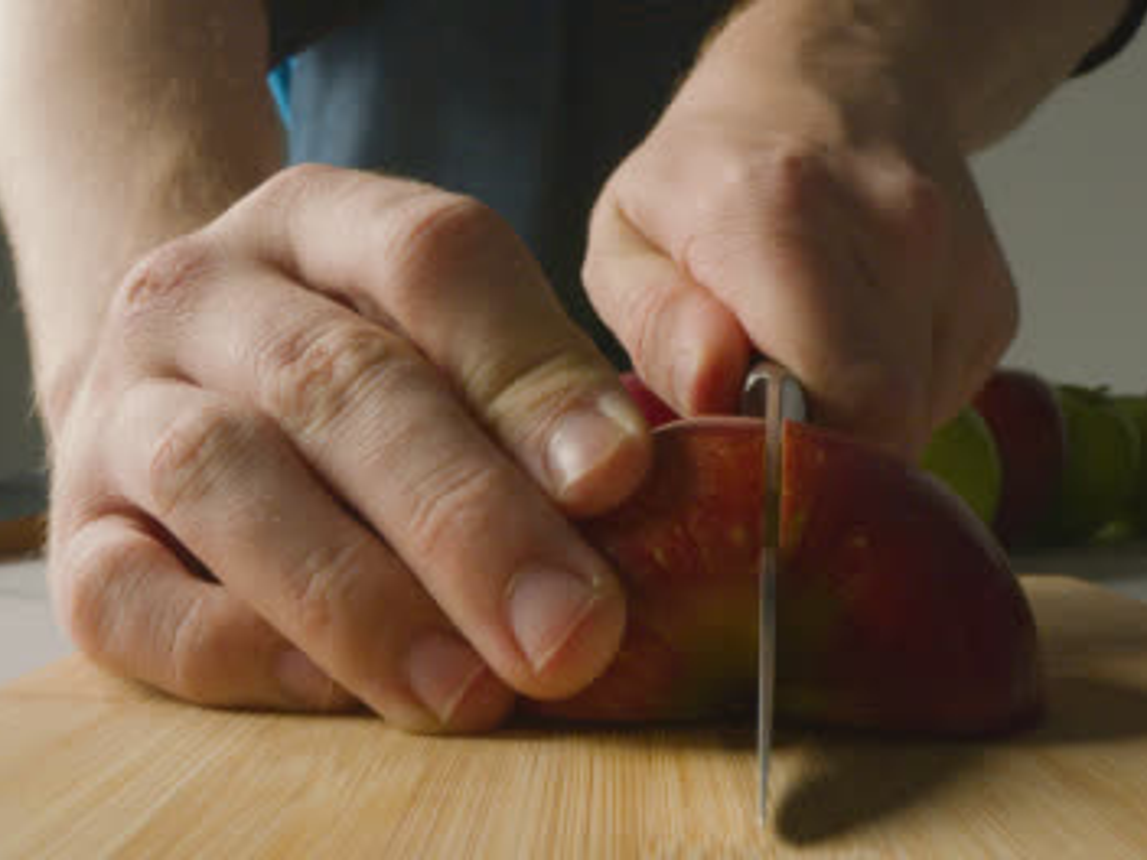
[request] Where along the depth axis is the surface at 167,623, counting from the camera?
A. 4 centimeters B. 34 centimeters C. 16 centimeters D. 8 centimeters
[reply] B
[request] Where along the depth axis is the surface at 265,565, counting from the camera?
A. 59 centimeters B. 9 centimeters C. 32 centimeters D. 17 centimeters
[reply] C
[request] Where along the depth axis is the apple slice @ 842,594, counting from the camera?
A. 22 centimeters B. 33 centimeters
[reply] B
[request] Where along the depth axis is the surface at 451,633, counting from the camera?
A. 32 centimeters B. 64 centimeters C. 16 centimeters
[reply] A
[request] Where along the depth axis is the surface at 552,623, counting from the camera?
A. 17 centimeters B. 58 centimeters C. 31 centimeters D. 106 centimeters
[reply] C
